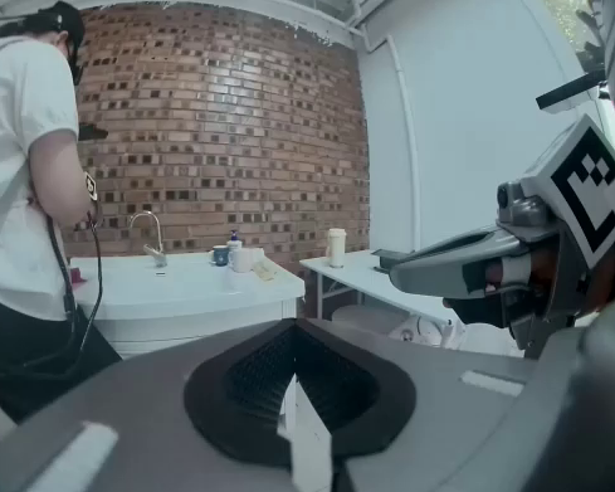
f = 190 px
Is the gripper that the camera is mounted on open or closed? It's hard to tell from this view.
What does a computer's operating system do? It manages the computer's hardware and lets other programs run.
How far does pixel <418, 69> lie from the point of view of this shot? 0.846m
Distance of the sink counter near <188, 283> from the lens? 0.593m
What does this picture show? A wide-angle view from a gripper's camera shows a white sink counter in front of a brick wall, with a person standing on the left and another gripper device on the right.
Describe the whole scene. A white sink counter with a curved metal faucet stands against a brown brick wall, with a few cups and a pump bottle on it. To its right is a white table with a pale, tall cup-like container on it, next to a plain light wall. A person in a white T-shirt and dark cap stands on the left, and a grey gripper device with a black-and-white marker is on the right.
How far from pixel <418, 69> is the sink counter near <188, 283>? 1.736m
